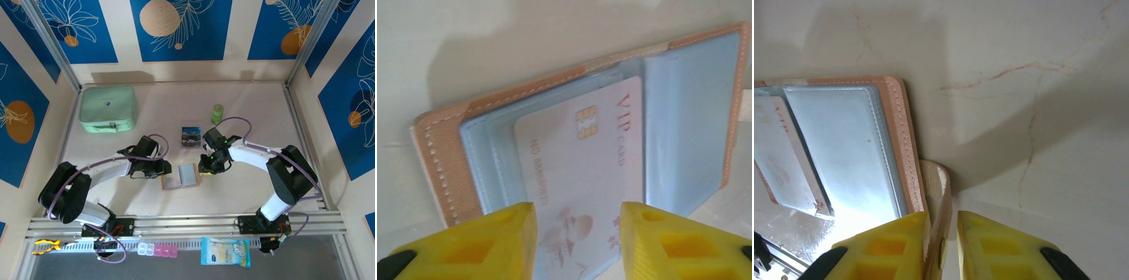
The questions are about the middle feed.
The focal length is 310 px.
[request] Tell me the distance from the camera to the pale lavender credit card @ <580, 167>.
a: 6 cm b: 11 cm
[reply] b
